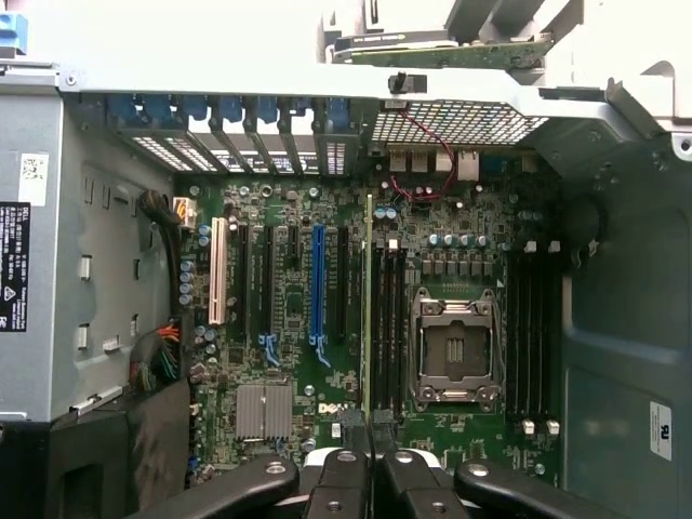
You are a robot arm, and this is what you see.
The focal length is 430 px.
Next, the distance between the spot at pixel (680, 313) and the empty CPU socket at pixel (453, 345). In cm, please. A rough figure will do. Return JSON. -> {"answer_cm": 16}
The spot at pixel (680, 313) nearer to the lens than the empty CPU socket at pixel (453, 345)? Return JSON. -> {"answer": true}
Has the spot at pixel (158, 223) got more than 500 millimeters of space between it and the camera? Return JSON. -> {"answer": false}
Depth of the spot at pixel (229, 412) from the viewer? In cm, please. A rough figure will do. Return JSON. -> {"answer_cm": 35}
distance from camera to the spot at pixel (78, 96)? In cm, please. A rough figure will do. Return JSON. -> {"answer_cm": 22}
